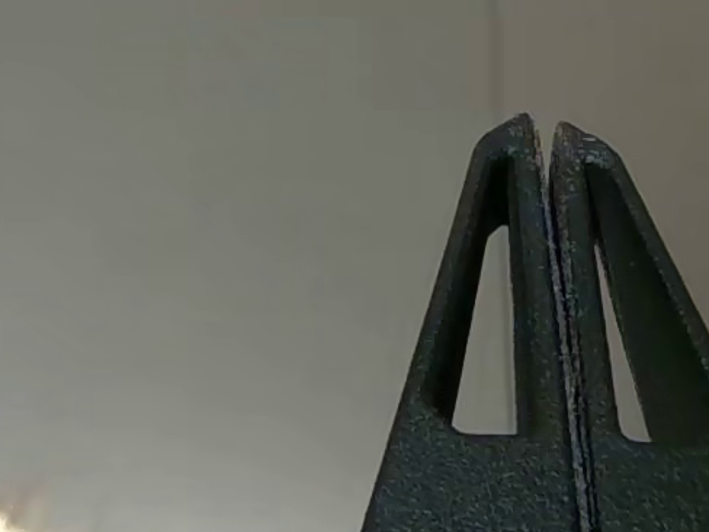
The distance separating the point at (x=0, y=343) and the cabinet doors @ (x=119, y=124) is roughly 0.258 m.
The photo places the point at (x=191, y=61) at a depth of 0.347 m.
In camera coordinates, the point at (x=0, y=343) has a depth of 0.594 m.
